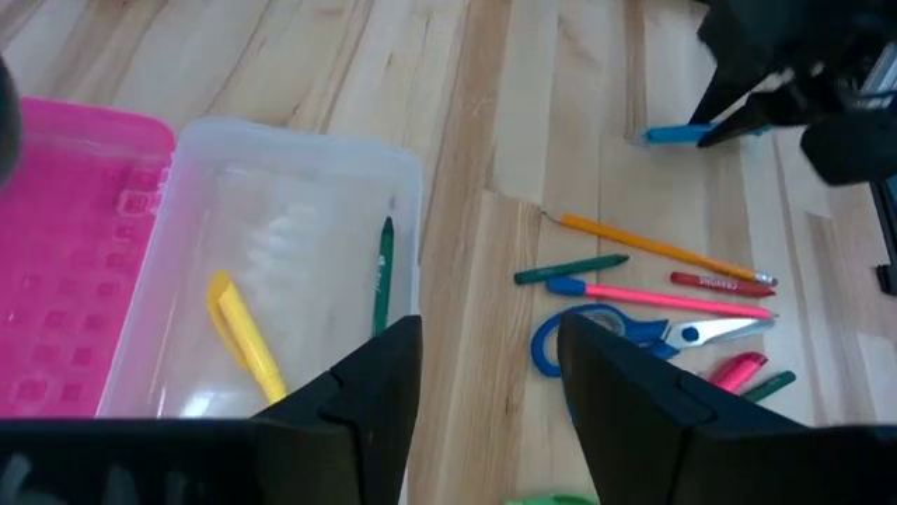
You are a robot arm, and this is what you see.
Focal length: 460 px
**Question:** From the camera's angle, does the yellow marker at (241, 337) head right if it's pushed at the green pencil at (381, 274)?
**Answer:** yes

**Question:** If the gripper pulled the yellow marker at (241, 337) sideways toward itself, which way would the yellow marker at (241, 337) slide, right or left, from the camera's view?
**Answer:** right

**Question:** To measure how far the green pencil at (381, 274) is from the gripper, holding the tape's zero end at the gripper, which way would the tape run as seen from the camera, right or left?
**Answer:** left

